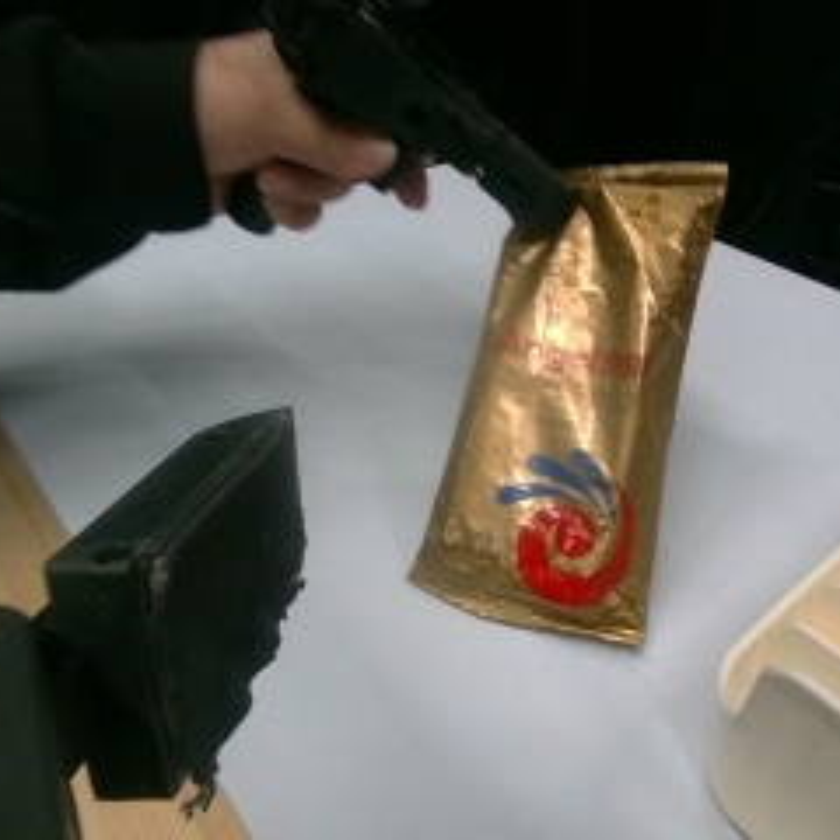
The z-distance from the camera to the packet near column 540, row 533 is 29.9 centimeters.
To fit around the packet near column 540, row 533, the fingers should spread 8.4 centimeters.
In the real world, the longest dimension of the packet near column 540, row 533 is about 18.8 centimeters.
